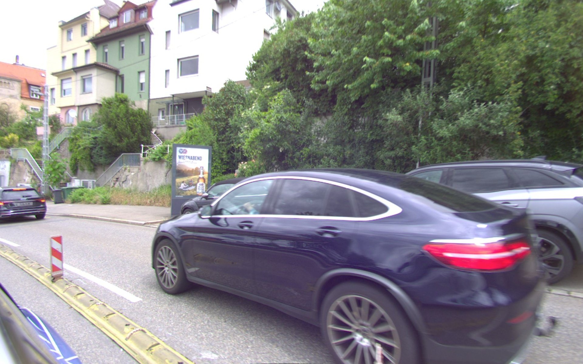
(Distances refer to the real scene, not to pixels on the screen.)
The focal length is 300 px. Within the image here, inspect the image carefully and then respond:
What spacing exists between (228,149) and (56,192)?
43.2 ft

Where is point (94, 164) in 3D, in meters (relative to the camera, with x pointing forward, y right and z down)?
(23.28, -14.77, -1.21)

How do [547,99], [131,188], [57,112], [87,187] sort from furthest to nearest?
[57,112]
[87,187]
[131,188]
[547,99]

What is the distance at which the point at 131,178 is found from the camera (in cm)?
1992

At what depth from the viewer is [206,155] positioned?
11358mm

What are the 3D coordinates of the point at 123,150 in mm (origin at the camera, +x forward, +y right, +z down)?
(21318, -11536, -2094)

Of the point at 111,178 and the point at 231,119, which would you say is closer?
the point at 231,119

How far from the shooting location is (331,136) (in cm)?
1153

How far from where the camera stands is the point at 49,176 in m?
23.2

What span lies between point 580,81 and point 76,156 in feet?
89.4

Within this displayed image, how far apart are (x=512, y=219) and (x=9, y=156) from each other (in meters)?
37.0

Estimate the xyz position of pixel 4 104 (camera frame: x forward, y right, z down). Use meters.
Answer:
(48.83, -45.55, -11.93)

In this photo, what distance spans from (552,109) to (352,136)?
512cm

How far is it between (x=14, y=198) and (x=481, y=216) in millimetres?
14868

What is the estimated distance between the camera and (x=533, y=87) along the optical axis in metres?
6.21

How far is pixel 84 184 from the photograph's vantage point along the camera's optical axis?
23162 mm

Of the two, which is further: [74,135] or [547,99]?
[74,135]

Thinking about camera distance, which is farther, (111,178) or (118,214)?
(111,178)

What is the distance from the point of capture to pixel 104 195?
18.1 meters

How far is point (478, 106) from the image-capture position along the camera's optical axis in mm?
6914

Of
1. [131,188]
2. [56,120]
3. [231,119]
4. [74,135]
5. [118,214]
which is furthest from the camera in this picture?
[56,120]

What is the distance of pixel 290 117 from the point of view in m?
9.80

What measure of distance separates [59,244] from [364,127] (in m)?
9.67
